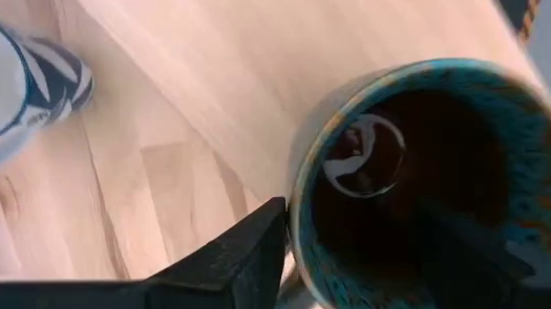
[request] In this picture, the white blue-rimmed ceramic mug at (40, 79) is left of the gripper or right?
[reply] left
[request] Teleop check — nudging the hand 2.3 centimetres forward, would it still be short of the dark speckled mug at (439, 131)? (yes/no)
[reply] yes
[request] Where does the dark speckled mug at (439, 131) sit, left or right, with respect to the gripper?
[reply] right
